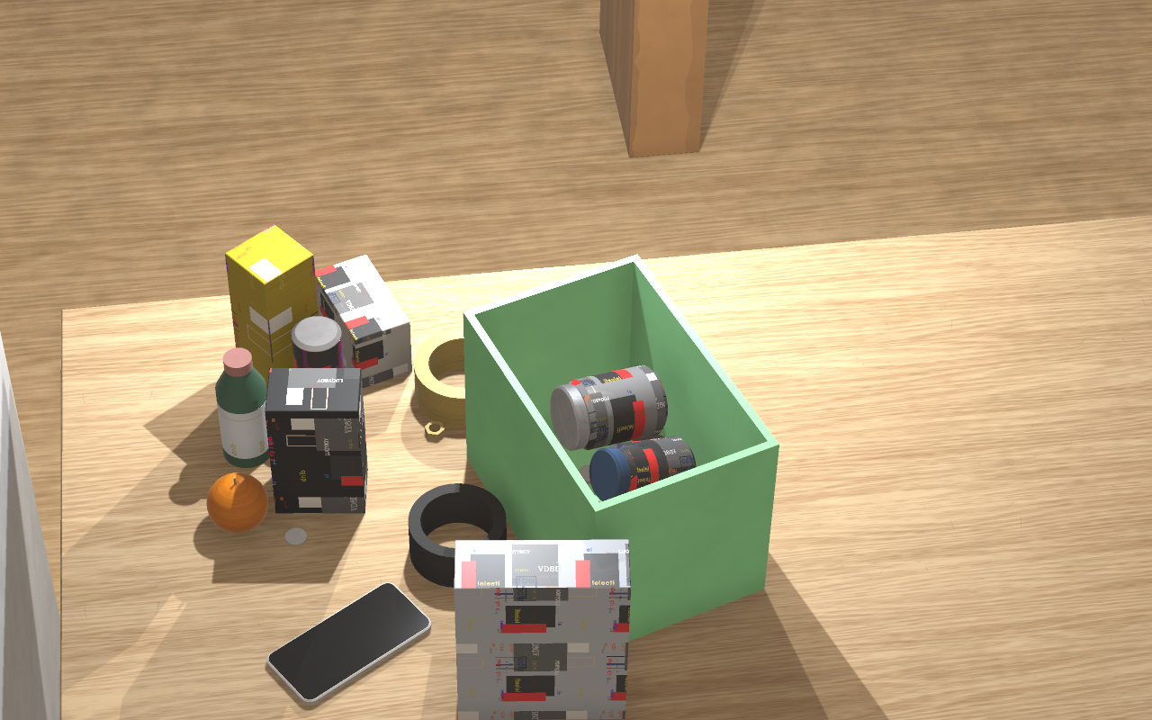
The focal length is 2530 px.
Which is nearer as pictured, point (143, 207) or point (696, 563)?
point (696, 563)

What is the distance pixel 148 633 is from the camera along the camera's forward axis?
100.67 inches

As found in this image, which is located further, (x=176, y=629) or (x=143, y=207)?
(x=143, y=207)

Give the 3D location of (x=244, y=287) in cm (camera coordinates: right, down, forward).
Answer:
(-35.0, -7.6, 266.7)

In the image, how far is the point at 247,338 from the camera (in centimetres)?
272.7

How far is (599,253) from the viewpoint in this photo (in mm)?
4190

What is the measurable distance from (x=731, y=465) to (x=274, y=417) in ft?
1.558

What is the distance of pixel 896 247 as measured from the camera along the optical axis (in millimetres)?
2976

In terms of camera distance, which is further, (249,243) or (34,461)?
(34,461)

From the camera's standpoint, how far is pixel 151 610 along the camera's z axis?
257.7 cm

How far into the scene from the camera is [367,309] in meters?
2.778

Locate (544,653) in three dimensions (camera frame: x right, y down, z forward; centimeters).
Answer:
(-3.0, 28.1, 241.2)

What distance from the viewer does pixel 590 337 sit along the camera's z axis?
2680 millimetres

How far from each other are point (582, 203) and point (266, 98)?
2.031 ft

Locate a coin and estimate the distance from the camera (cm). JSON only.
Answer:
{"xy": [295, 536], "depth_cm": 264.7}

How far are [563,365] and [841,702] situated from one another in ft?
1.545

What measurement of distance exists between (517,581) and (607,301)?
0.417m

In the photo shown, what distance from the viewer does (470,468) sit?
107.12 inches
